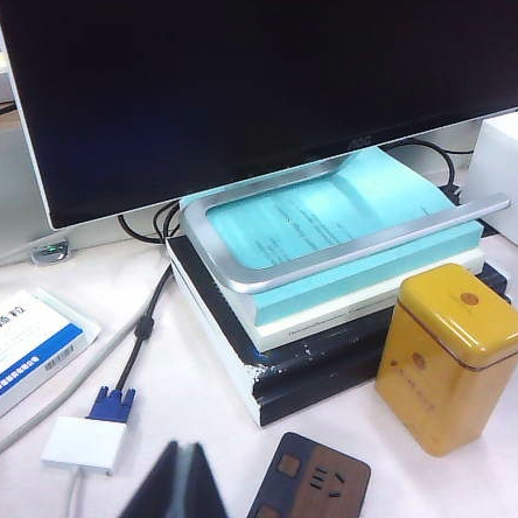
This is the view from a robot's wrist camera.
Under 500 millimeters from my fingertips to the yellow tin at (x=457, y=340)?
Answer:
yes
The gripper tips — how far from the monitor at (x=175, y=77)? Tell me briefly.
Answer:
The monitor at (x=175, y=77) sits 300 millimeters from the gripper's fingertips.
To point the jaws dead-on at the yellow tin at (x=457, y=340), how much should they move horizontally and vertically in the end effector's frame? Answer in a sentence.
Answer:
It's 158 millimeters to the right and 157 millimeters down in the gripper's frame.
